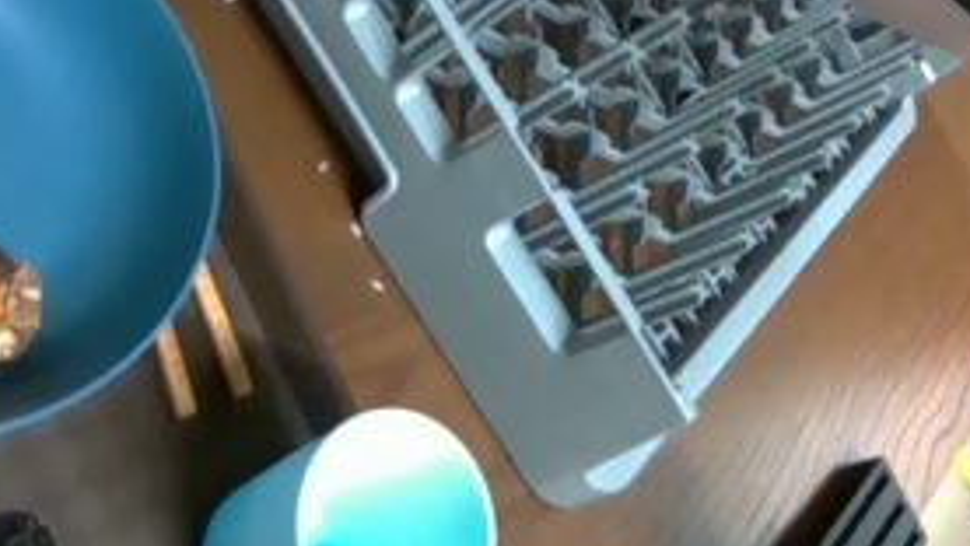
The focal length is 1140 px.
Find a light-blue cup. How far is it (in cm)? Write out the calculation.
Position in the image: (351, 540)
Edges: (214, 517), (493, 541)
Span in pixels = √((493 - 214)² + (541 - 517)²) = 280 px
True span ≈ 9.7 cm
Distance = focal length × true span / span in pixels = 1140 × 9.7 / 280 = 39.5 cm
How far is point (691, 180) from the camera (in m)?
0.64
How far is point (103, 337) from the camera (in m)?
0.38
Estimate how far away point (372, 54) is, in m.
0.47
